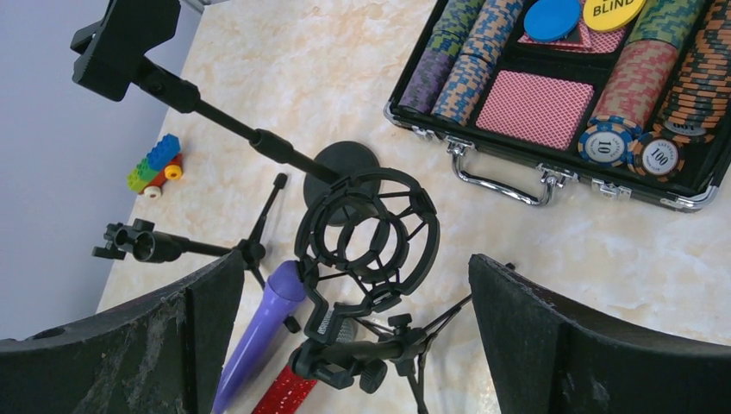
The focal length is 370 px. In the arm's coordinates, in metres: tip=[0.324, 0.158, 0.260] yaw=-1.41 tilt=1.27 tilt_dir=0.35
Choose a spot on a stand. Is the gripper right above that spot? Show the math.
Stand: at (113, 43)
Where the gripper would land: (493, 309)
Offset right in the image ≈ -0.150 m
Offset up in the image ≈ 0.144 m
Image right, in the arm's axes = (cos(yaw), sin(yaw)) = (cos(-1.41), sin(-1.41)) = (0.160, -0.987)
Image up, in the arm's axes = (-sin(yaw), cos(yaw)) = (0.987, 0.160)
Move = offset right × image right + offset up × image up = -0.150 × (0.160, -0.987) + 0.144 × (0.987, 0.160) = (0.118, 0.171) m
Goal = tip + move = (0.324, 0.158) + (0.118, 0.171) = (0.442, 0.329) m
Length of the move = √(0.118² + 0.171²) = 0.208 m
Lined up (within 0.02 m)? 0.208 ≥ 0.02, so no
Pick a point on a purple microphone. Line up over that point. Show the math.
Purple microphone: at (283, 297)
Where the gripper would land: (493, 309)
Offset right in the image ≈ -0.212 m
Offset up in the image ≈ 0.017 m
Image right, in the arm's axes = (cos(yaw), sin(yaw)) = (cos(-1.41), sin(-1.41)) = (0.160, -0.987)
Image up, in the arm's axes = (-sin(yaw), cos(yaw)) = (0.987, 0.160)
Move = offset right × image right + offset up × image up = -0.212 × (0.160, -0.987) + 0.017 × (0.987, 0.160) = (-0.017, 0.212) m
Goal = tip + move = (0.324, 0.158) + (-0.017, 0.212) = (0.307, 0.370) m
Length of the move = √((-0.017)² + 0.212²) = 0.213 m
Lined up before moving (within 0.02 m)? 0.213 ≥ 0.02, so no
